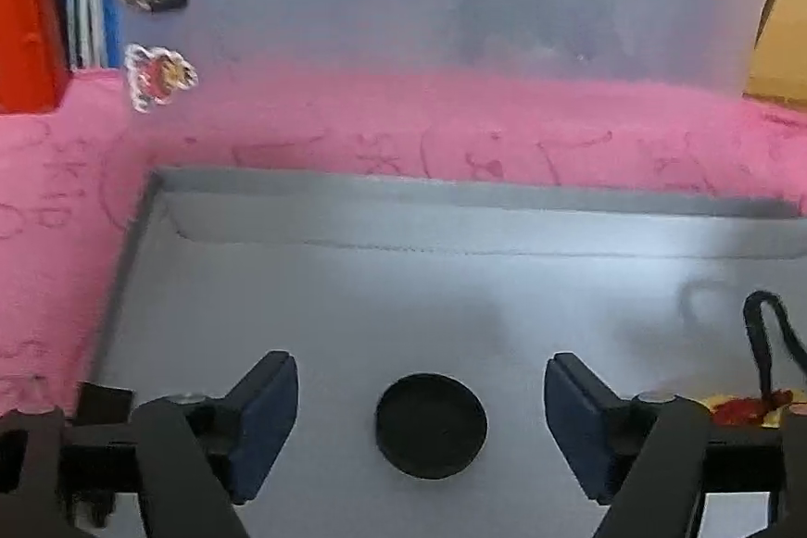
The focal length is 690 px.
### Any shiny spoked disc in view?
nope

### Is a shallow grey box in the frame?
yep

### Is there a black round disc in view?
yep

